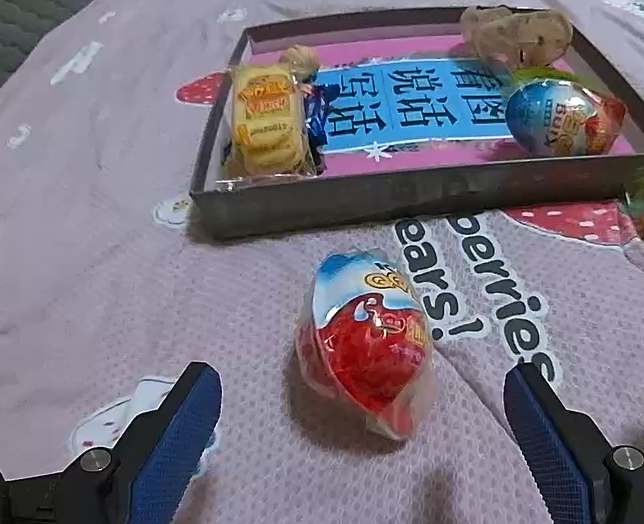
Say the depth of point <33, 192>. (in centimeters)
30.2

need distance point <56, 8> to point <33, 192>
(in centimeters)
67.1

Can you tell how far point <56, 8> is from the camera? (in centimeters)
67.5

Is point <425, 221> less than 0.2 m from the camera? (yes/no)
no

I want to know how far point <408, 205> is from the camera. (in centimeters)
24.0

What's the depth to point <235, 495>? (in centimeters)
15.7

